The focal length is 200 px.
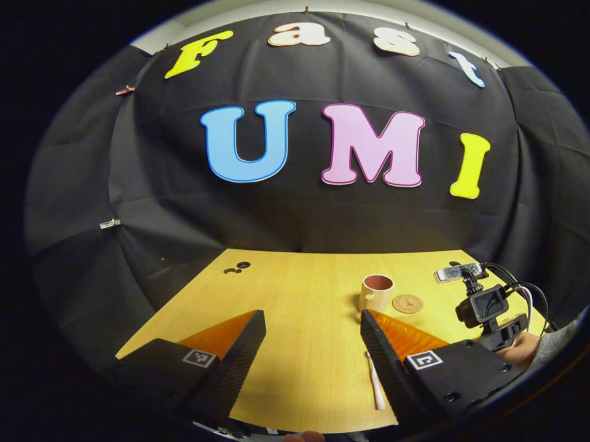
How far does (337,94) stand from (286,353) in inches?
31.55

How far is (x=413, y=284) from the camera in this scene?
1.627 feet

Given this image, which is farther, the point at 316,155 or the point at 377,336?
the point at 316,155

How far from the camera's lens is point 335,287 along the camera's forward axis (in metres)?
0.528

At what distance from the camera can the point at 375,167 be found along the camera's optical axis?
0.579 meters

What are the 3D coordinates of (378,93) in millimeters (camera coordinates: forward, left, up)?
(483, -260, 493)

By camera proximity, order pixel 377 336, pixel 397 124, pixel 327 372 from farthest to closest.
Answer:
pixel 397 124 > pixel 327 372 > pixel 377 336

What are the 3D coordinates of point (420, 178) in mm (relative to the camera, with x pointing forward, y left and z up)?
(567, -426, 170)

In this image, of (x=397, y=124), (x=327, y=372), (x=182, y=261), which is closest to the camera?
(x=327, y=372)

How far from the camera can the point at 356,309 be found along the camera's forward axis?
425 mm

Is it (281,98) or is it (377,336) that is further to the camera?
(281,98)

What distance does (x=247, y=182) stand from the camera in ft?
2.038

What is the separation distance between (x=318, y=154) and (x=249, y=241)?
0.437 m

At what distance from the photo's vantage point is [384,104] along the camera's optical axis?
496 mm

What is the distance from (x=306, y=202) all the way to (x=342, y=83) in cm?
49.3

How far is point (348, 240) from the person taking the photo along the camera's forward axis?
690 mm

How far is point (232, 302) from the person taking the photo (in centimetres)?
46.9

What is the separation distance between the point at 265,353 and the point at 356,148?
0.670m

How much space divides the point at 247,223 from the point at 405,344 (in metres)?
0.673

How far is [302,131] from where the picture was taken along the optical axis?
565 mm

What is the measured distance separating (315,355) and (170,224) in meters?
0.713

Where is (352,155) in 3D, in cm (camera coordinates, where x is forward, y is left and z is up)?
(57.9, -17.9, 24.2)

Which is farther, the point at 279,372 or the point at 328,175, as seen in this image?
the point at 328,175
